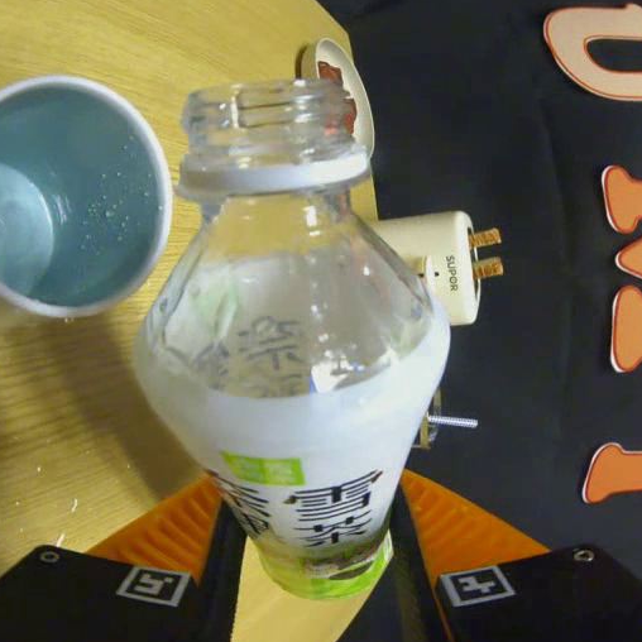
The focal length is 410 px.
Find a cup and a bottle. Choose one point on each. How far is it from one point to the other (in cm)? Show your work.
Cup: pixel (32, 233), depth ~ 16.3 cm
Bottle: pixel (295, 327), depth ~ 6.9 cm
Difference across the image ~ 14.3 cm
Depth difference = 16.3 - 6.9 = 9.4 cm
Distance = sqrt(difference across the image**2 + depth difference**2) = sqrt(14.3**2 + 9.4**2) = 17.1 cm
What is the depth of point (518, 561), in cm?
7.1
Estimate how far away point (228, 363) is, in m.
0.068
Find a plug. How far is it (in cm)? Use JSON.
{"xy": [436, 239], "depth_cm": 38.1}
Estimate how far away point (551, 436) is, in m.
0.577
